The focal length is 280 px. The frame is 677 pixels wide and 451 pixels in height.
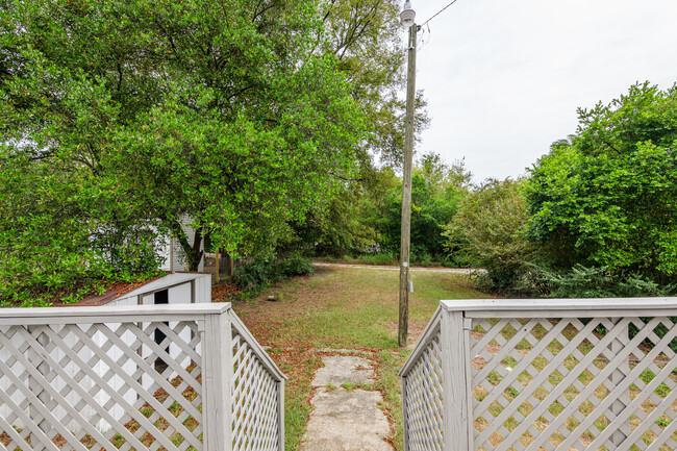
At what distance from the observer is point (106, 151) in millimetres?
4008

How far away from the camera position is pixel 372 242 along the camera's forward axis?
16688mm

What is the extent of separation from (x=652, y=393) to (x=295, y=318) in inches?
282

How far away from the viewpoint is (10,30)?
409 cm

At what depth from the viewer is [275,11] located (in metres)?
5.45

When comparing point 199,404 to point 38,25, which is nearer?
point 199,404

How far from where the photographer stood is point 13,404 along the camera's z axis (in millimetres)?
1557

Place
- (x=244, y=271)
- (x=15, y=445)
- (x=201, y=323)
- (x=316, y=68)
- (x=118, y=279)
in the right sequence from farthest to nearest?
(x=244, y=271) → (x=316, y=68) → (x=118, y=279) → (x=15, y=445) → (x=201, y=323)

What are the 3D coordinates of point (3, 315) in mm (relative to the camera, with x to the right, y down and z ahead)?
(-1770, 473, 1473)

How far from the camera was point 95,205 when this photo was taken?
395 centimetres

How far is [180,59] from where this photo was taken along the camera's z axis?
478 centimetres

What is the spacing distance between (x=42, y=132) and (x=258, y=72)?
3207 millimetres

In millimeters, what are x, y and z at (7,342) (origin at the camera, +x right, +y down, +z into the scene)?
(-1782, 628, 1501)

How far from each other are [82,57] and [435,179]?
97.1 ft

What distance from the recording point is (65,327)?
1.46 m

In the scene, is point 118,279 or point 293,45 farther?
point 293,45

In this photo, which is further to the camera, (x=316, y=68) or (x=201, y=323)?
(x=316, y=68)

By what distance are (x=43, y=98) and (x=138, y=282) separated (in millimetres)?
2775

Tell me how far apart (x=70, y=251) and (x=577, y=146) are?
953 centimetres

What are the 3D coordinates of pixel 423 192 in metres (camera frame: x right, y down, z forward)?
(6.12, -2.40, 20.08)

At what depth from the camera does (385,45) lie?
1007cm

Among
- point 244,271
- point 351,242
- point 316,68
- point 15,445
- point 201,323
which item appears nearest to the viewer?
point 201,323

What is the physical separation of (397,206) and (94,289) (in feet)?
58.4
